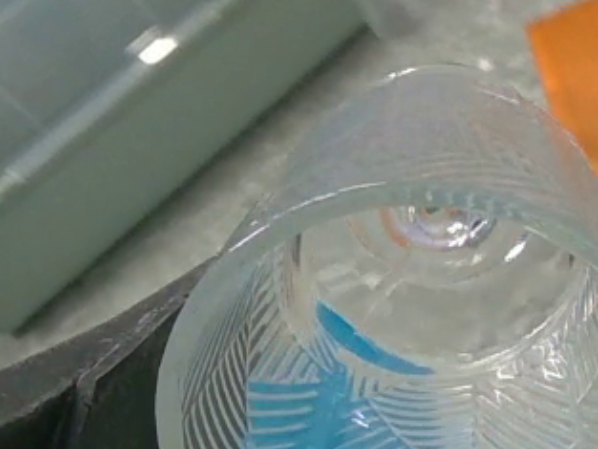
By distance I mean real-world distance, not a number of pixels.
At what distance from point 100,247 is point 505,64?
1.146 ft

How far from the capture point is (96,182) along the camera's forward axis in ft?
2.17

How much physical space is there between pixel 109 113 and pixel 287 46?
5.75 inches

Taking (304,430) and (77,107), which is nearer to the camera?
(304,430)

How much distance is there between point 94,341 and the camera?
0.11 metres

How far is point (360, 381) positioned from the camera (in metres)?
0.15

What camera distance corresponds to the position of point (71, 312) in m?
0.69

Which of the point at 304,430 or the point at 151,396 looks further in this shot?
the point at 304,430

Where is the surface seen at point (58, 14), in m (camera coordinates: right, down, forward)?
(-0.162, -0.145, 0.605)

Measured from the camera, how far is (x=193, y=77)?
0.65m

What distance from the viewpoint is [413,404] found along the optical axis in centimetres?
15.1

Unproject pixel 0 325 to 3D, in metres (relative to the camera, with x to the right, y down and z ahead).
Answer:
(-0.223, 0.076, 0.699)

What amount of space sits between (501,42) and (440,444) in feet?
1.64

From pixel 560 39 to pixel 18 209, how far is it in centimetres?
40.2

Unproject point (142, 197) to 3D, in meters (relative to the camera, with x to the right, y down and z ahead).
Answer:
(-0.120, -0.022, 0.693)

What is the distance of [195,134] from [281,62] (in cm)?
8.9

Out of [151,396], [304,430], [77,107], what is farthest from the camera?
[77,107]

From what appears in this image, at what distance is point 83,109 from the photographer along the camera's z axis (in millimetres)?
632

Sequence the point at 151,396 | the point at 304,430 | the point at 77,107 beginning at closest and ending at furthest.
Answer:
the point at 151,396 < the point at 304,430 < the point at 77,107

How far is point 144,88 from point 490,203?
548 millimetres

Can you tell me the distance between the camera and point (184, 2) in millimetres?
628

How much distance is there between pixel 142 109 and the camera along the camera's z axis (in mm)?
644
